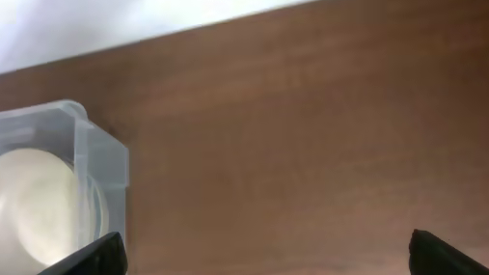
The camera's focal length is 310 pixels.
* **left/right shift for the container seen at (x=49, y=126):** 0.283 metres left
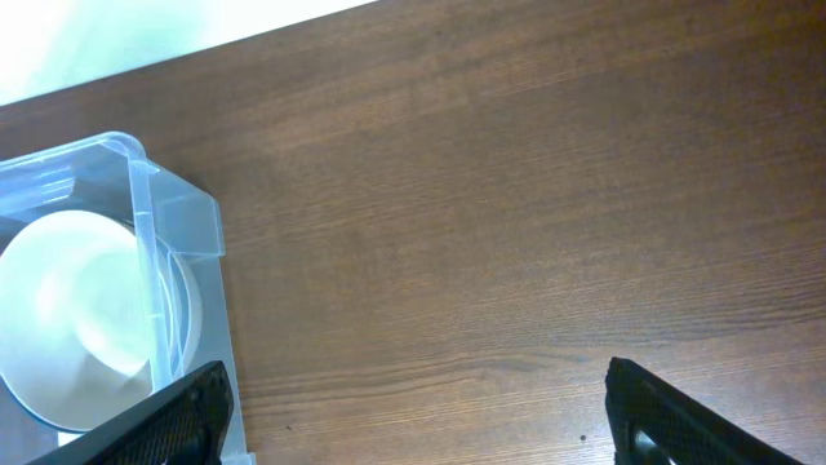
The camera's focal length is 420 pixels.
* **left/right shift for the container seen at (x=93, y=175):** 0.290 metres left
